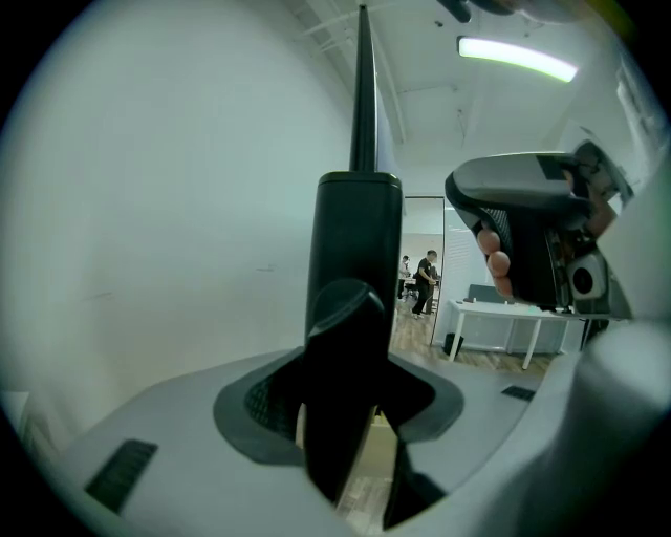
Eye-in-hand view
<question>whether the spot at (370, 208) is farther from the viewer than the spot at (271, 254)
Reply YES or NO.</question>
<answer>NO.</answer>
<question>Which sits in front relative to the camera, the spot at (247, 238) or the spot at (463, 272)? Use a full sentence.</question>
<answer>Depth-wise, of the spot at (247, 238) and the spot at (463, 272), the nearer is the spot at (247, 238).</answer>
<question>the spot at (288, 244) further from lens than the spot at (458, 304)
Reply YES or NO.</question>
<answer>NO.</answer>
